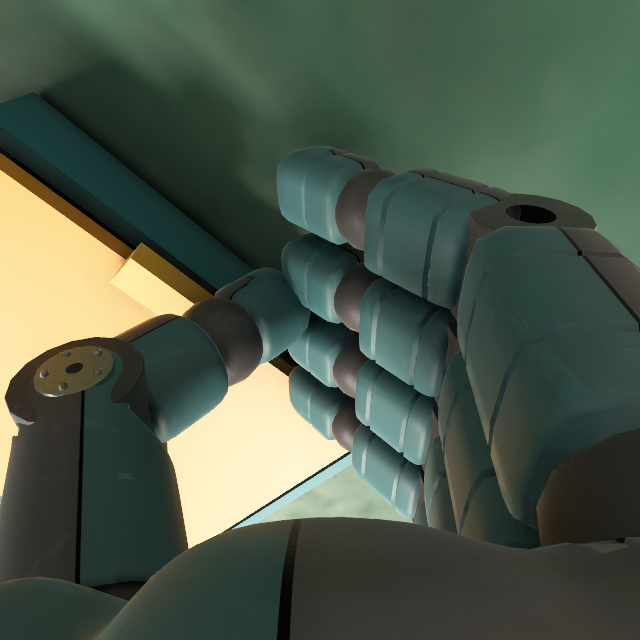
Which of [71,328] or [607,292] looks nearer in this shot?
[607,292]

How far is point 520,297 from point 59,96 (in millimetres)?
195

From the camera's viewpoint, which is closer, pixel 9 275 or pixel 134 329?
pixel 134 329

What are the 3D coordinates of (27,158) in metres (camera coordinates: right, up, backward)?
(-0.101, 0.056, -0.162)

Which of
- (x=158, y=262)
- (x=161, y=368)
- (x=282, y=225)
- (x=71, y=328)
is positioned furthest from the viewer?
(x=282, y=225)

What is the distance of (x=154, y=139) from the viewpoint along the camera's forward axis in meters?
0.194

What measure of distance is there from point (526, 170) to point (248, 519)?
0.808ft

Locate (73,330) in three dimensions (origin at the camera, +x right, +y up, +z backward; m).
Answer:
(-0.099, -0.004, -0.187)

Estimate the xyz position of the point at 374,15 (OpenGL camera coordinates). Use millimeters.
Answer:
(20, 111, -170)

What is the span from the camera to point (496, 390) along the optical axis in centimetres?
7.0

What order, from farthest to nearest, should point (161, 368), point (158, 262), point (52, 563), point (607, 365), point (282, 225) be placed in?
1. point (282, 225)
2. point (158, 262)
3. point (161, 368)
4. point (52, 563)
5. point (607, 365)

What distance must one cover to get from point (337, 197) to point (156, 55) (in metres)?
0.107

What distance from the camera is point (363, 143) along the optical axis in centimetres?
19.6

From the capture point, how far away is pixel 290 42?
174 mm

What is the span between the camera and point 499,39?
0.572 feet

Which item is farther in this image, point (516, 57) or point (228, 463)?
point (228, 463)

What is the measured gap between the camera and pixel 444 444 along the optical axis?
107 mm

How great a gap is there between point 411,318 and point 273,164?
11.4 cm

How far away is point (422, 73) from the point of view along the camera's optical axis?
18.1 centimetres

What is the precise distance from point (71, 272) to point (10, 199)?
0.099 feet

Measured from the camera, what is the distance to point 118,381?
11.2 centimetres

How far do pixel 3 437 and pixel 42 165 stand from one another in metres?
0.136

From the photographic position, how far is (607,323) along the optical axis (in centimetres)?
6.1
